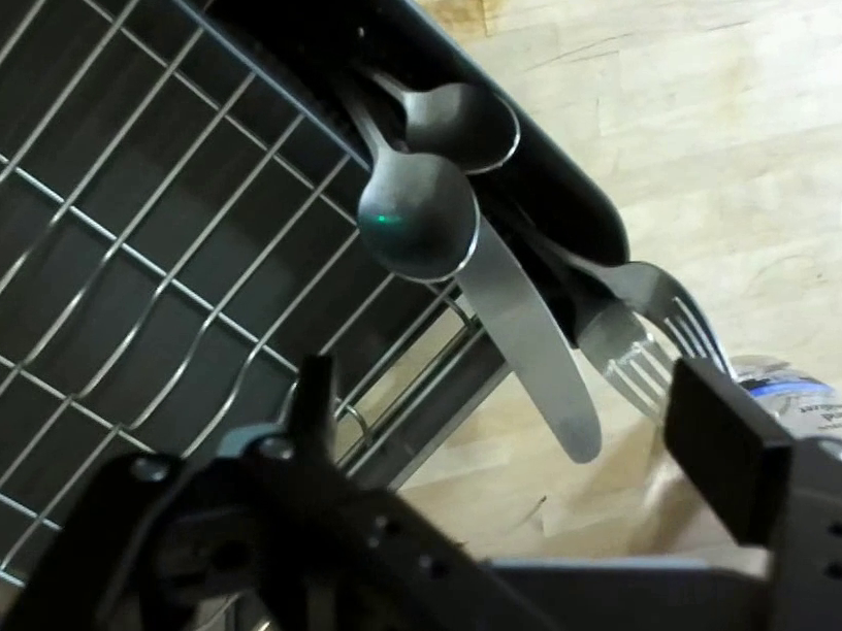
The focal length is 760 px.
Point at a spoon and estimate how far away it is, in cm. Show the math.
Location: (420, 214)
Opposite edges: (364, 189), (462, 174)
Size in pixels = sqrt((462 - 364)**2 + (189 - 174)**2) = 99 px
Real size ~ 3.4 cm
Distance from the camera = focal length * real size / size in pixels = 760 * 3.4 / 99 = 26.1 cm
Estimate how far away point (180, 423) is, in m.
0.42
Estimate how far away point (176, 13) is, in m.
0.35
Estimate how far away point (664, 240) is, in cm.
48.2
